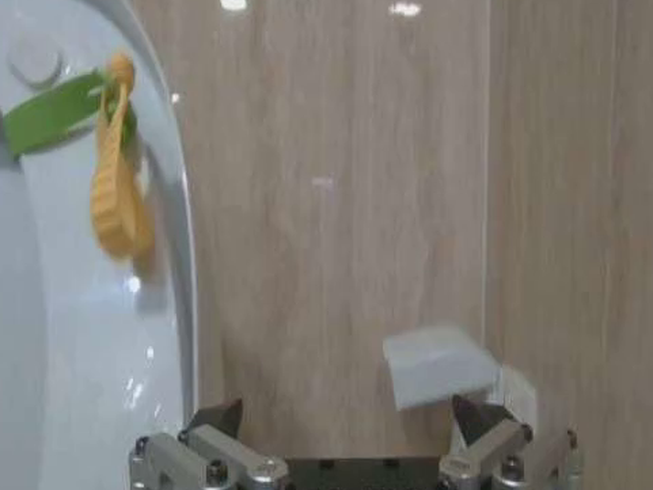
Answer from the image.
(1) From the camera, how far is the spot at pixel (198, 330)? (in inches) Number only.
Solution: 9.7
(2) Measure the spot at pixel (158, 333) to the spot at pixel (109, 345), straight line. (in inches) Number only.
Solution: 1.1
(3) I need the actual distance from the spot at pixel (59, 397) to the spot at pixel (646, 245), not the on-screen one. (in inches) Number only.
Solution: 15.6
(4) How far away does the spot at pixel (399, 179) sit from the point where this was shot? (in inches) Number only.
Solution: 24.1
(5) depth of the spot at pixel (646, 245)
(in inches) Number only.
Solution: 12.4
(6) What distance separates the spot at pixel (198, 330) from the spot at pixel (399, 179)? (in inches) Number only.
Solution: 16.4
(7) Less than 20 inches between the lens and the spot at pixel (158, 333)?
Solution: Yes.
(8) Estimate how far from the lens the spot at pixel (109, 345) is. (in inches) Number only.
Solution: 9.9
